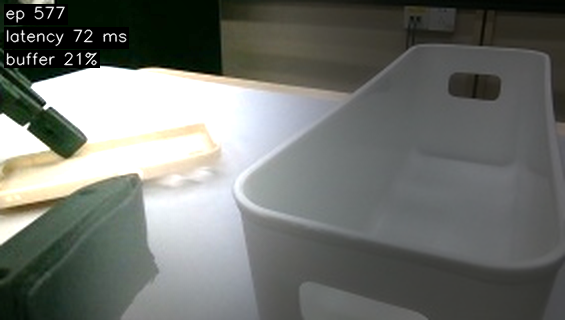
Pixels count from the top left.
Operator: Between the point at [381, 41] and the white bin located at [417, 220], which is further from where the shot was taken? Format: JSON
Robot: {"result": "point at [381, 41]"}
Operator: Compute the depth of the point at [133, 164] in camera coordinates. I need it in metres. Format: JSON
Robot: {"result_m": 0.37}
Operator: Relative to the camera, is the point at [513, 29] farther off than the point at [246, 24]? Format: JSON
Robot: {"result": false}
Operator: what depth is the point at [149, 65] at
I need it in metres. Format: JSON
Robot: {"result_m": 1.68}
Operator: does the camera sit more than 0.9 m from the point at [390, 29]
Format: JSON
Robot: {"result": true}
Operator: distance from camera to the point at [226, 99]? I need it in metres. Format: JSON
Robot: {"result_m": 0.54}
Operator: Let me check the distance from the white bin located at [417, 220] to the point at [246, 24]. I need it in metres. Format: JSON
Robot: {"result_m": 1.66}
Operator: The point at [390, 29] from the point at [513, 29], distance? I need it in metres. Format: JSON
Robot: {"result_m": 0.40}
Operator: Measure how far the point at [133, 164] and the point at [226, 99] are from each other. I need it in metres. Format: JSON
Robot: {"result_m": 0.19}
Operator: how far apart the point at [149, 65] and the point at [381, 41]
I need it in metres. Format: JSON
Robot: {"result_m": 0.86}
